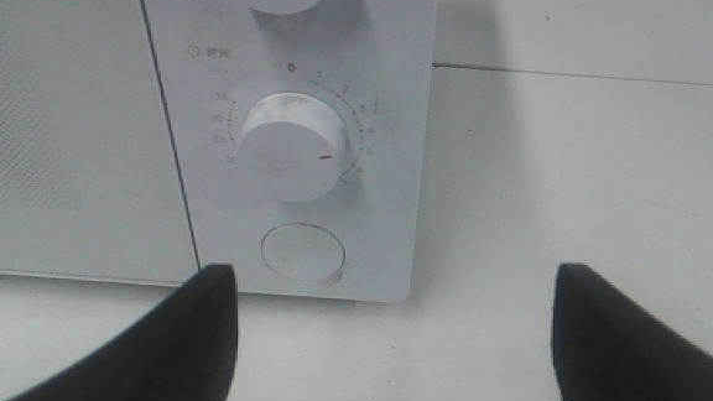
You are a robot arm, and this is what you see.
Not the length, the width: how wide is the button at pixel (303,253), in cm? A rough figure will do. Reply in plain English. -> The breadth of the button at pixel (303,253) is about 4 cm.
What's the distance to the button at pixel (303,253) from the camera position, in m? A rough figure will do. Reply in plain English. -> Relative to the camera, the button at pixel (303,253) sits at a depth of 0.26 m.
